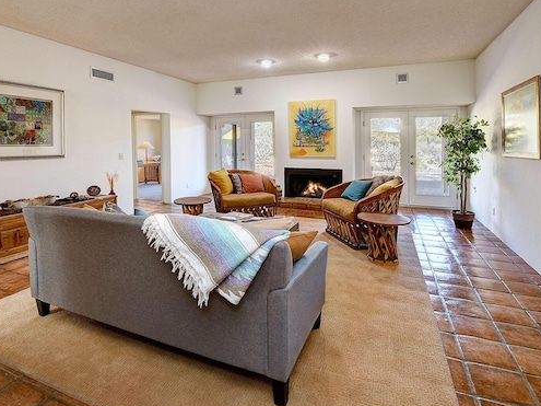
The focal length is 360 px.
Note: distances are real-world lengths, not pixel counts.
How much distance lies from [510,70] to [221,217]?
3.80m

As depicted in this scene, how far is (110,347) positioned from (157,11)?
334 centimetres

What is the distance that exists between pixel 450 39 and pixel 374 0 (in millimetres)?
2048

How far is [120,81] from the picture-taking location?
229 inches

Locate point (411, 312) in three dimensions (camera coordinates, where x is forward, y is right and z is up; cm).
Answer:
(267, 103, -81)

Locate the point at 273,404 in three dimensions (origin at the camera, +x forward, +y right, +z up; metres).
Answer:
(1.67, 0.01, -0.95)

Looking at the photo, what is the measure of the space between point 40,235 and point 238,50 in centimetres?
411

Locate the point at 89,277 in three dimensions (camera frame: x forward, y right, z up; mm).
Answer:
(2097, -1106, -453)

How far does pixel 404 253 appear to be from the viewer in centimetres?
415

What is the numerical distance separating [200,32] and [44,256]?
11.0 ft

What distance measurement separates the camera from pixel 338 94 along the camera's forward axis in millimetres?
6958

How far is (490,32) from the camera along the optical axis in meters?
4.82

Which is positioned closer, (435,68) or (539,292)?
(539,292)

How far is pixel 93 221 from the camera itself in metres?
1.97

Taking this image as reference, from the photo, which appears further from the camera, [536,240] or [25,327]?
[536,240]

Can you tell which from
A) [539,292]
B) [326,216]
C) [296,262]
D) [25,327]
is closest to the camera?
[296,262]

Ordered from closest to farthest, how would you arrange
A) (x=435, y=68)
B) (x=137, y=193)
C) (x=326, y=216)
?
1. (x=326, y=216)
2. (x=435, y=68)
3. (x=137, y=193)

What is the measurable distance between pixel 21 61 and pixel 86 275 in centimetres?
358

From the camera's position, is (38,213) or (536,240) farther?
(536,240)

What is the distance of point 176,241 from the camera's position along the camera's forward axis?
164 cm

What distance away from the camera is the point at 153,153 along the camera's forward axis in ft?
42.3

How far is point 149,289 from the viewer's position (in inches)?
74.0

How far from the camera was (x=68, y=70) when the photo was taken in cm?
486
